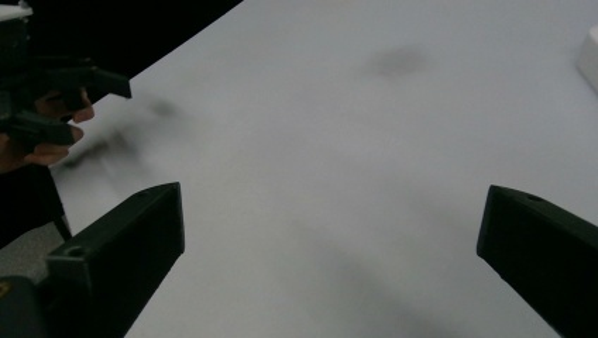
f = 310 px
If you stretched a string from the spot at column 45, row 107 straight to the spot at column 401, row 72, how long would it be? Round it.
15in
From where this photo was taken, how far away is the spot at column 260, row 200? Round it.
10in
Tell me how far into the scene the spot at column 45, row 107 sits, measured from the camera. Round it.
13in
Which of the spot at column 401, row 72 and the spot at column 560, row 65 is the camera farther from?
the spot at column 401, row 72
